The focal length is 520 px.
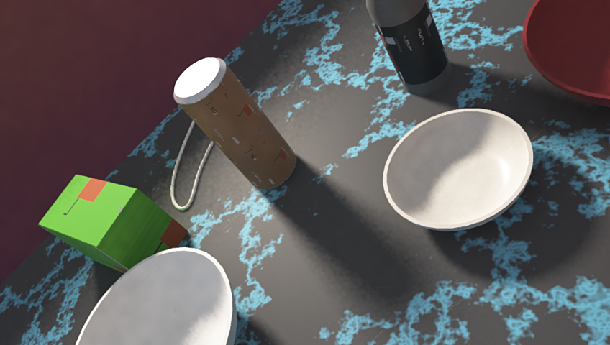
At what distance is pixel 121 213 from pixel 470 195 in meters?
0.30

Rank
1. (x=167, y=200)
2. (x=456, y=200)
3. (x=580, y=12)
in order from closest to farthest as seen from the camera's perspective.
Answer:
(x=456, y=200) → (x=580, y=12) → (x=167, y=200)

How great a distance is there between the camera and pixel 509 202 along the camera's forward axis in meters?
0.35

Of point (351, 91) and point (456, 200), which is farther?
point (351, 91)

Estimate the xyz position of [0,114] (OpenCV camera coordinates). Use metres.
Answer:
(-0.417, -0.079, 0.711)

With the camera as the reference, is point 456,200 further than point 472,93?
No

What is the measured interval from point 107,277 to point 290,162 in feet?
0.77

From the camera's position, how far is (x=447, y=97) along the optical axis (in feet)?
1.56

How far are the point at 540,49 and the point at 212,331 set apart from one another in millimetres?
356

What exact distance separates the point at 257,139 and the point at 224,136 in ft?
0.10

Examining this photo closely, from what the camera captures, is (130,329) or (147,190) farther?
(147,190)

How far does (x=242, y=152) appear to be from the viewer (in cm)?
46.7

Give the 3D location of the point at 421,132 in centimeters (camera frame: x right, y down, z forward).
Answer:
(9.7, -3.3, 43.4)

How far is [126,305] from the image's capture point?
1.539ft

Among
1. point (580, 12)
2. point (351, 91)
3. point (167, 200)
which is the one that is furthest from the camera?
point (167, 200)

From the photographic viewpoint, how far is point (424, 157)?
435 millimetres

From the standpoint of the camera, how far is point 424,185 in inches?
16.72

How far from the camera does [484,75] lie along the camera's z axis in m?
0.47

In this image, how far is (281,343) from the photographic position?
0.40m

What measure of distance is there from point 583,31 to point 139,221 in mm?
425

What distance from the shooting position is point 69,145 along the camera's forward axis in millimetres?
783

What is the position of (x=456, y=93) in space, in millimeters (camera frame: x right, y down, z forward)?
(138, -72, 474)

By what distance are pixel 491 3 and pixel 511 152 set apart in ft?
0.67
